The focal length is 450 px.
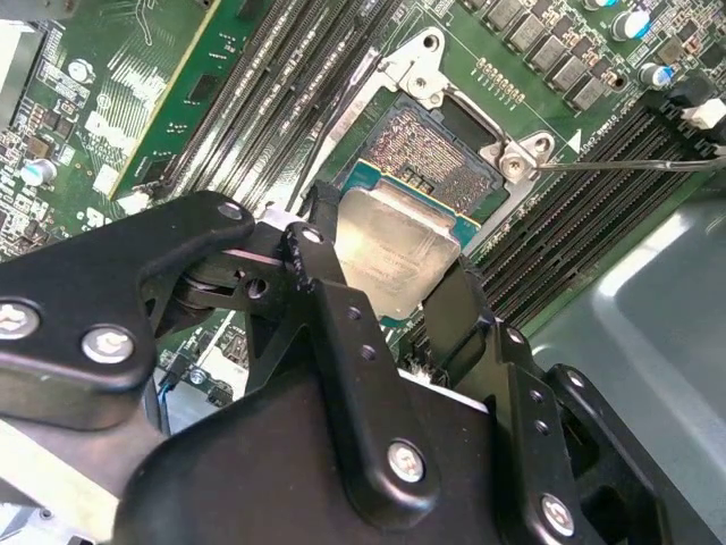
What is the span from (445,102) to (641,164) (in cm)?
6.8

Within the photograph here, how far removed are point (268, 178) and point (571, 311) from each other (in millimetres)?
142

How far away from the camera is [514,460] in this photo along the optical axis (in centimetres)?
7.4

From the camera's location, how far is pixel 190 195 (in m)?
0.100

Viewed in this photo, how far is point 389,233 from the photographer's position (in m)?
0.140

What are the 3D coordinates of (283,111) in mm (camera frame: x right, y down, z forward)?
(-28, -58, 163)

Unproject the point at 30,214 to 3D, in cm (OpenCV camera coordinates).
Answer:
(-13.8, -2.3, 18.5)

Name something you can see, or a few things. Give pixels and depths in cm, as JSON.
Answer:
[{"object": "thin metal lever", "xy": [635, 164], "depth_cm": 12.9}, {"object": "cpu", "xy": [398, 250], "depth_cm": 14.3}]

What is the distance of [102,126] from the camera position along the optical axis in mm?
168

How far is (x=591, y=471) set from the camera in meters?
0.097

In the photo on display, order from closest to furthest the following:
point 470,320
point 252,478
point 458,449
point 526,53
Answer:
point 252,478 → point 458,449 → point 470,320 → point 526,53

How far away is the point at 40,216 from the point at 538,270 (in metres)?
0.210

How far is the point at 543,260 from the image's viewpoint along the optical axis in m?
0.190

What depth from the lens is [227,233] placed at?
0.317 feet

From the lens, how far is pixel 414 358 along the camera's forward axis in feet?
0.663

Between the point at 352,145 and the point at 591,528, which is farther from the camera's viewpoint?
the point at 352,145

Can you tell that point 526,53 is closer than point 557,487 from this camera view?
No
